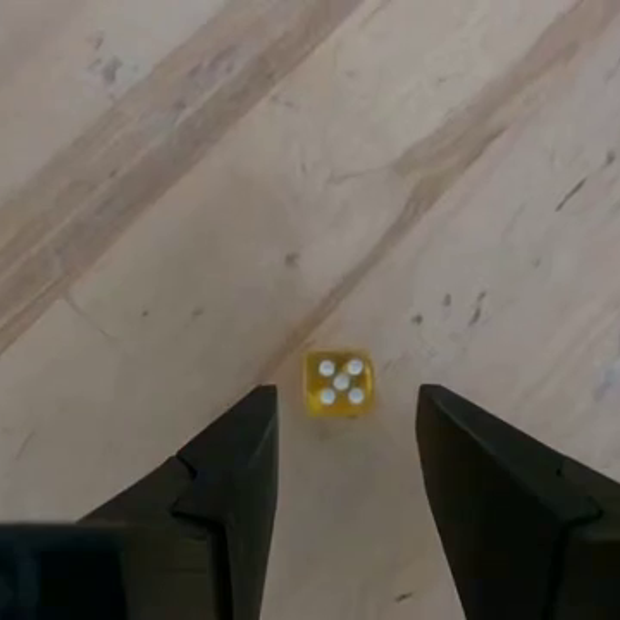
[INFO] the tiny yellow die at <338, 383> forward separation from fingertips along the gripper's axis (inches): 0.7
